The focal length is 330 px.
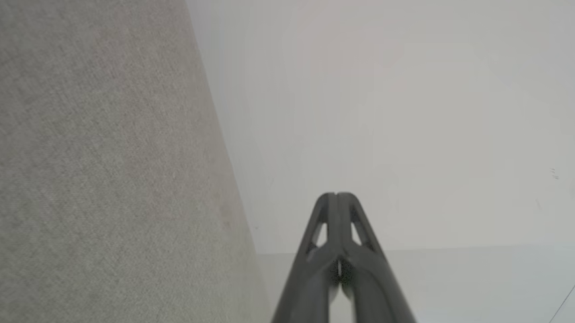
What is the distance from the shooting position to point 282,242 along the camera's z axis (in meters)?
0.794

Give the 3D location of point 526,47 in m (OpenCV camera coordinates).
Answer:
(0.347, -0.168, 0.428)

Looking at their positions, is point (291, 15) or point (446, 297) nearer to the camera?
point (291, 15)

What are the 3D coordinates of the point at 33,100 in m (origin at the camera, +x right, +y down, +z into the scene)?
(-0.124, -0.030, 0.175)

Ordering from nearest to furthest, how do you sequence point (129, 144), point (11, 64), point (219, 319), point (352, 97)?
point (11, 64) < point (129, 144) < point (219, 319) < point (352, 97)

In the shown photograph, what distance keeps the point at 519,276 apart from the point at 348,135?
589 mm

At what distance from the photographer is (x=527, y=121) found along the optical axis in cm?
49.7

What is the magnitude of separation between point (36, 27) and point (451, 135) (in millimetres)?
550

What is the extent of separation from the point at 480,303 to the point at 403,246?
331 mm

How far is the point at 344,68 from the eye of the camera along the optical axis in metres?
0.512

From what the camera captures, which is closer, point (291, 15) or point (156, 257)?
point (156, 257)

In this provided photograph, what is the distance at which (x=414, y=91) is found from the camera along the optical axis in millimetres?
511

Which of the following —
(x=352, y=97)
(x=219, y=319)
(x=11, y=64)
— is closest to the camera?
(x=11, y=64)

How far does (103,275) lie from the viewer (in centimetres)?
21.7

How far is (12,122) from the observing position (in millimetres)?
165

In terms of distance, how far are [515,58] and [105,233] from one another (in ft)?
1.772

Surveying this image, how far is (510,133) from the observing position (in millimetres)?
516

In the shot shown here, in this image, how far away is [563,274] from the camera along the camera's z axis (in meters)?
0.713

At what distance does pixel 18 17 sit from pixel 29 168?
72mm

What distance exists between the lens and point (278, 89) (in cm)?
55.4

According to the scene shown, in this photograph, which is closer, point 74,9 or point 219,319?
point 74,9

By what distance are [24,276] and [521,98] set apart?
23.75 inches

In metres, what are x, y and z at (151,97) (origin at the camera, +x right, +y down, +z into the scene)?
(-0.103, -0.049, 0.267)
